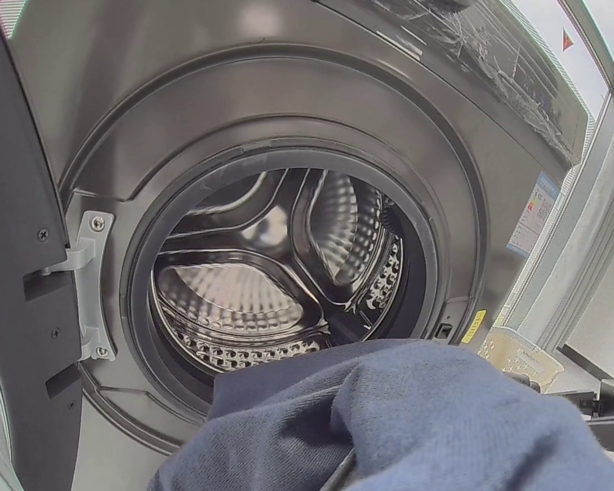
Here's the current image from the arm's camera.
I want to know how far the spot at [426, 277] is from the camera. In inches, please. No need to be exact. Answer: 12
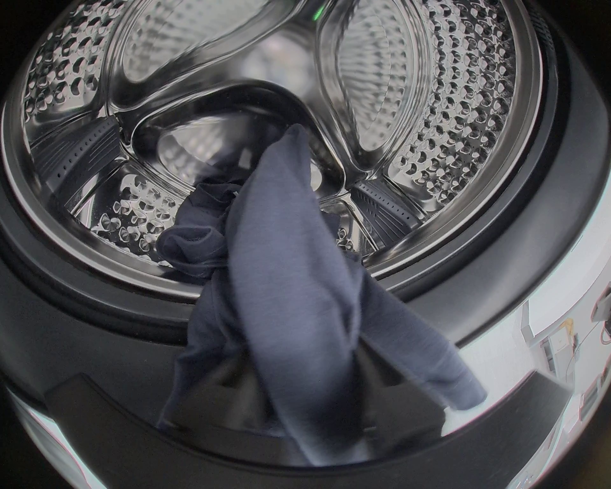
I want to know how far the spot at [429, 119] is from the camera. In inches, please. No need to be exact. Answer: 8
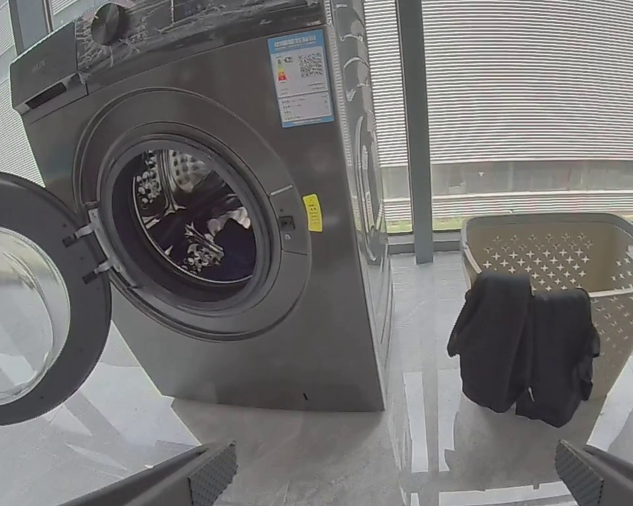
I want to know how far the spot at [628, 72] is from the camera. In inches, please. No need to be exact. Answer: 32
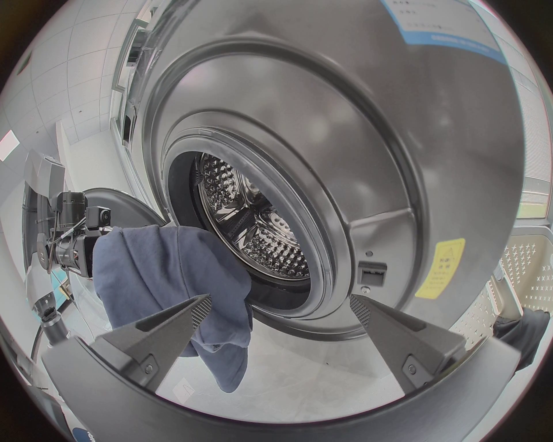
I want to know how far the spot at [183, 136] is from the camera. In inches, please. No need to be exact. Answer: 5
